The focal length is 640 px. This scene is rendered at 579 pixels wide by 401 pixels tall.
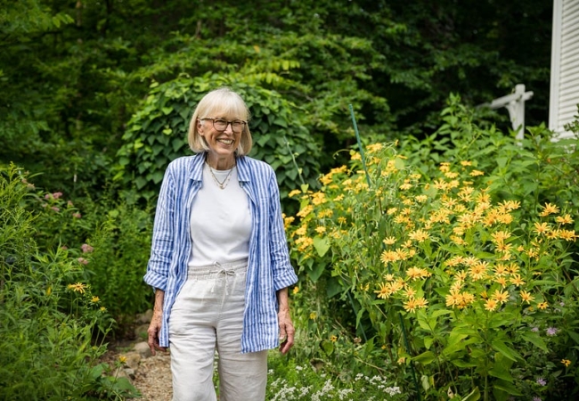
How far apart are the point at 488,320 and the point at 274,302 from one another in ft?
2.59

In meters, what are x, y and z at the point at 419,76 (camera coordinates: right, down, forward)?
(2.17, -2.07, 10.61)

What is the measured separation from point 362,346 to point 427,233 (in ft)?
3.65

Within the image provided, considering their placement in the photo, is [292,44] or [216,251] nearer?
[216,251]

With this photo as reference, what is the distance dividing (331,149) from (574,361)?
22.9 feet

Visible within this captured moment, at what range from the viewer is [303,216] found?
395cm

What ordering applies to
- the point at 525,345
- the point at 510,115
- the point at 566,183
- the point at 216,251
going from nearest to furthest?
the point at 216,251 → the point at 525,345 → the point at 566,183 → the point at 510,115

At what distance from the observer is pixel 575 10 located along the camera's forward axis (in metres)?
6.46

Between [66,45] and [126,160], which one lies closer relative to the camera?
[126,160]

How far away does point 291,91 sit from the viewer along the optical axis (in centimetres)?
759

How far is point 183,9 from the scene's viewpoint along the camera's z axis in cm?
929

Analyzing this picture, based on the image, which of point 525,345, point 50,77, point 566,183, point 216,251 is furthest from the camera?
point 50,77

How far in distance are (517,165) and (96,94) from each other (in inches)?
202

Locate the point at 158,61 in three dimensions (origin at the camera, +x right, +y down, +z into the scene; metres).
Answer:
(-1.56, -1.66, 7.59)

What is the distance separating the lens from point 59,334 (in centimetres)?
238

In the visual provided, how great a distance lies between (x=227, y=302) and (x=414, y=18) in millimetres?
9357

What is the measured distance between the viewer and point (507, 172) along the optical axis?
13.6 ft

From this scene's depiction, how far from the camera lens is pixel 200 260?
236cm

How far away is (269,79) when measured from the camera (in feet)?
22.2

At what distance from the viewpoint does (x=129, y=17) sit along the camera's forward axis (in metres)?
8.67

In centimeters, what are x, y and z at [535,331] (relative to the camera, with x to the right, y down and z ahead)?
(101, 54, 260)

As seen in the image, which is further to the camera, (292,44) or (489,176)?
(292,44)

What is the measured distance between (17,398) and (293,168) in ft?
11.6
